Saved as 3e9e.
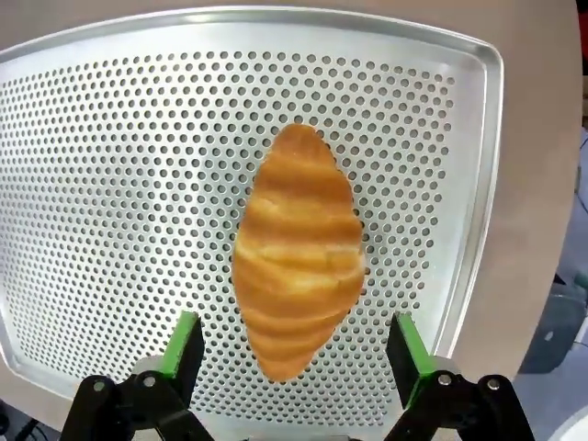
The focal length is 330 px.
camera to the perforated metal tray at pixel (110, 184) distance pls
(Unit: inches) 7.5
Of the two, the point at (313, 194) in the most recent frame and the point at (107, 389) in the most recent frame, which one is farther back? point at (313, 194) in the most recent frame
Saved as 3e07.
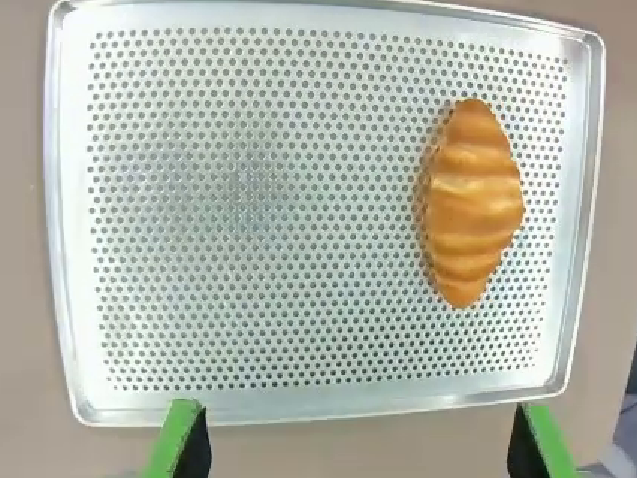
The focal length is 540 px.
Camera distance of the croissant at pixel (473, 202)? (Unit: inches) 13.4
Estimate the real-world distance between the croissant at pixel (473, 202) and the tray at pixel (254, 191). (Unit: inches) 5.7
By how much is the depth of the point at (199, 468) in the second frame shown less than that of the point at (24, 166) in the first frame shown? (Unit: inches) 2.6
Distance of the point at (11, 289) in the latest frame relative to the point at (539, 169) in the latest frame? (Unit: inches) 16.0
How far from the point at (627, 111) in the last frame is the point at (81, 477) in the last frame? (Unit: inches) 21.5
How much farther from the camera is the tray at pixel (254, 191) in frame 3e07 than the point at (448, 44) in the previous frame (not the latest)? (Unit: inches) 8.2
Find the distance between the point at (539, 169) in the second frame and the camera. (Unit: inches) 15.4
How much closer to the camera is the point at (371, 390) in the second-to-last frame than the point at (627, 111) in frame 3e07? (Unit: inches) 6.7
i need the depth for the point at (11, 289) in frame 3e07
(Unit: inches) 14.1
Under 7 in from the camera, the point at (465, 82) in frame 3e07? No
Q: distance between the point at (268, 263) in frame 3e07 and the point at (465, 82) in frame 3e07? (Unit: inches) 7.5
